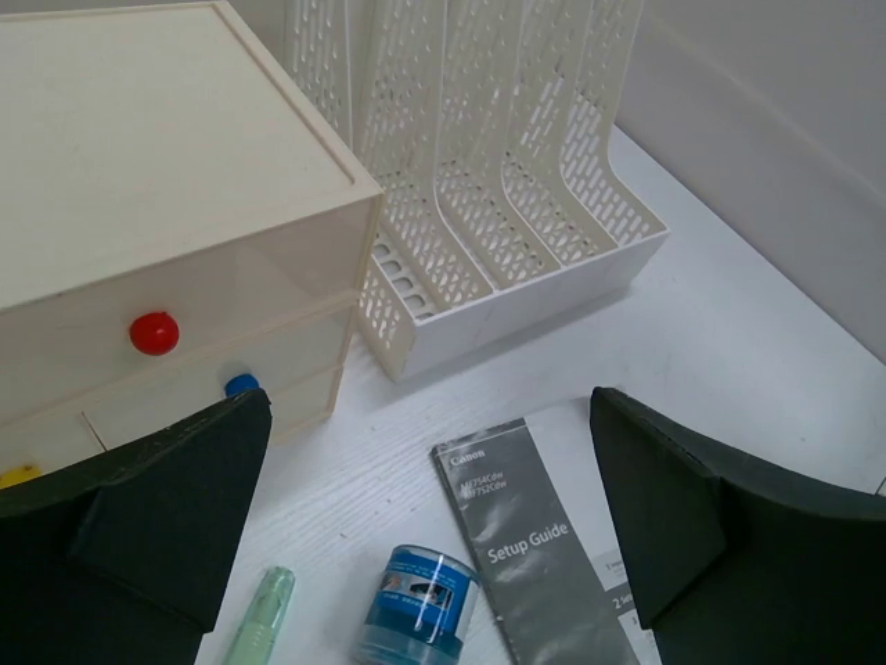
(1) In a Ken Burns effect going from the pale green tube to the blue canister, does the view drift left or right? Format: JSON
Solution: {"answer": "right"}
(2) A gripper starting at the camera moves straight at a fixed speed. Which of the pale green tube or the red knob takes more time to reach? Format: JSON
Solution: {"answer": "the pale green tube"}
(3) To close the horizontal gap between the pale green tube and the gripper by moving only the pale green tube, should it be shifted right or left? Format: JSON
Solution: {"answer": "right"}
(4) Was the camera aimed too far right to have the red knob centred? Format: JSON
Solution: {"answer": "yes"}
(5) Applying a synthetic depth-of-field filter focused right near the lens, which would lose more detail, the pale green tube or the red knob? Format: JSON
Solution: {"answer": "the pale green tube"}
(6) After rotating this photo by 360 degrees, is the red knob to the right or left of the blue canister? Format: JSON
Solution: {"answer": "left"}
